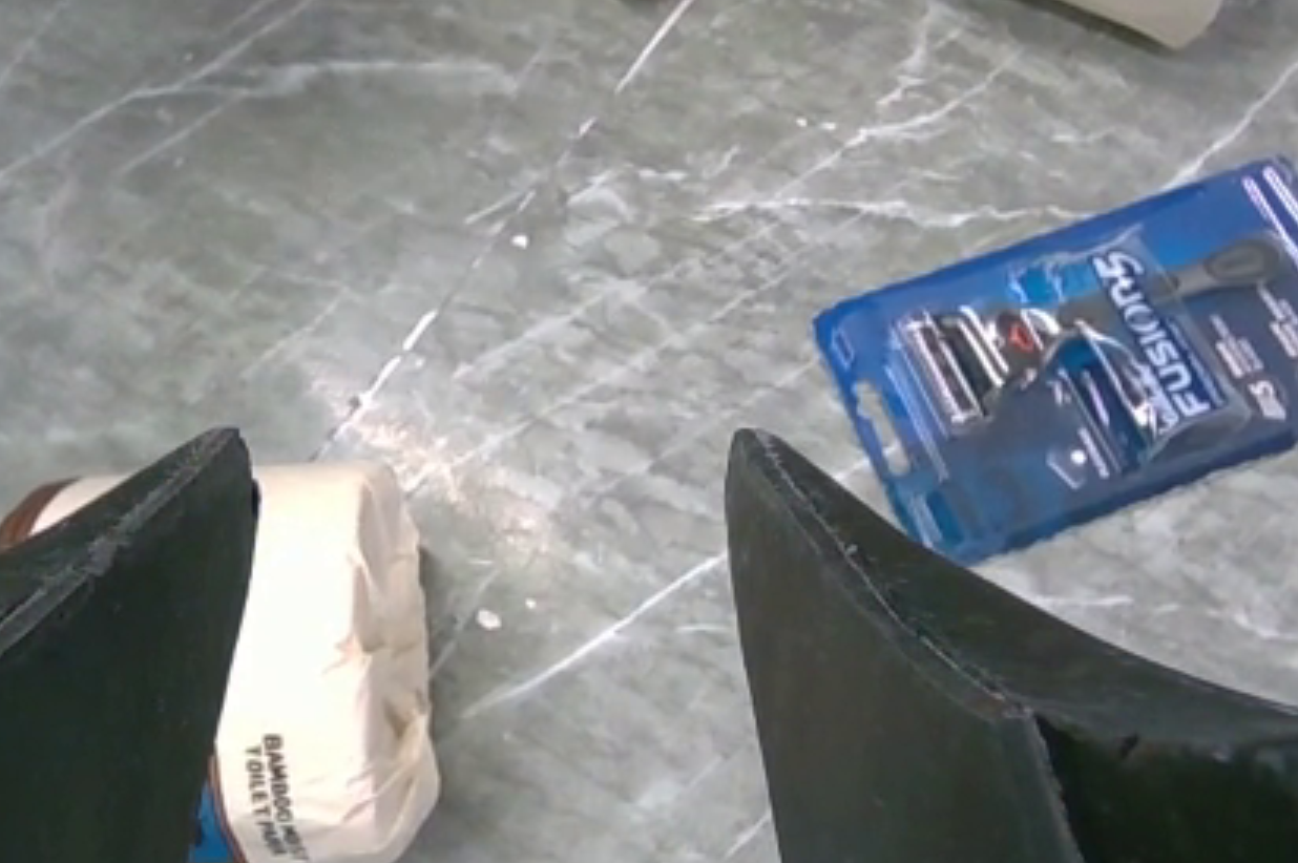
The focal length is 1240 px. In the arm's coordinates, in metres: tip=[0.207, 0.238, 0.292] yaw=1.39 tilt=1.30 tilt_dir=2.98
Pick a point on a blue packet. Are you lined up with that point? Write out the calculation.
Blue packet: at (1041, 385)
Spot straight below the gripper: (580, 718)
Error right in the picture ~ 0.164 m
Error up in the picture ~ 0.108 m
Picture right, in the arm's axes = (cos(yaw), sin(yaw)) = (cos(1.39), sin(1.39)) = (0.180, 0.984)
Picture up, in the arm's axes = (-sin(yaw), cos(yaw)) = (-0.984, 0.180)
Move = error right * picture right + error up * picture up = 0.164 * (0.180, 0.984) + 0.108 * (-0.984, 0.180) = (-0.077, 0.181) m
Goal = tip + move = (0.207, 0.238) + (-0.077, 0.181) = (0.130, 0.419) m
Distance to move = sqrt((-0.077)**2 + 0.181**2) = 0.197 m
Lined up (within 0.02 m)? 0.197 >= 0.02, so no
